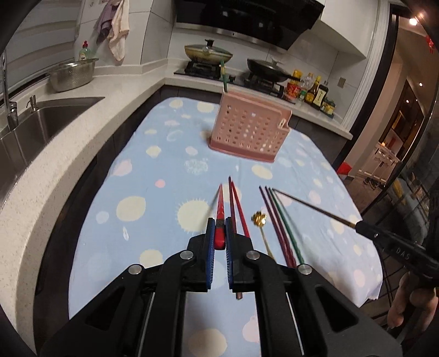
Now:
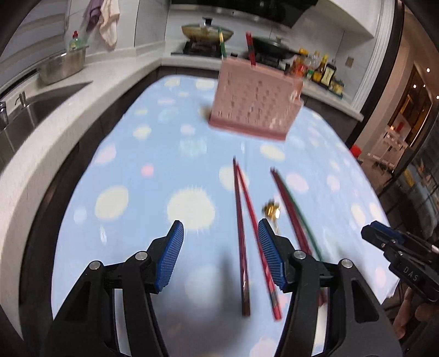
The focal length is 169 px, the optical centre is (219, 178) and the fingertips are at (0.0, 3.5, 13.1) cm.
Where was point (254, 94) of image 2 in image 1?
[248, 121]
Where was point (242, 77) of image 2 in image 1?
[238, 107]
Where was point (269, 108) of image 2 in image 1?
[260, 134]
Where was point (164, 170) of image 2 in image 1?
[174, 184]
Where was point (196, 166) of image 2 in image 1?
[199, 182]
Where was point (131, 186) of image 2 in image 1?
[147, 195]
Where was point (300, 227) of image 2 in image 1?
[282, 233]
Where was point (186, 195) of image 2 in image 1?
[192, 205]
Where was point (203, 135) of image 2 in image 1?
[205, 155]
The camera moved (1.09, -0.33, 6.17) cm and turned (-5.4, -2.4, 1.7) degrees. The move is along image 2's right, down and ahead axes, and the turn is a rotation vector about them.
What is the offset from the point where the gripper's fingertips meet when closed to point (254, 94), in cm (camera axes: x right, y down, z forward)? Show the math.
Same point in image 1: (248, 121)
Lens distortion: too large to triangulate
Depth: about 28.2 cm
Right of the camera: about 6.4 cm
Down from the camera: about -15.6 cm
From the fingertips = (right, down, depth) - fingertips = (6.4, -15.6, 28.2) - (0.0, 3.5, 13.1) = (6.4, -19.1, 15.1) cm
If I closed now, would that point be between the fingertips? no
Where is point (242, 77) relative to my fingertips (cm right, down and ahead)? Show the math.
Same point in image 1: (238, 107)
Lens distortion: too large to triangulate
Depth: about 26.0 cm
Right of the camera: about 4.0 cm
Down from the camera: about -17.9 cm
From the fingertips = (right, down, depth) - fingertips = (4.0, -17.9, 26.0) - (0.0, 3.5, 13.1) = (4.0, -21.4, 12.9) cm
If I closed now, would that point be between the fingertips? no
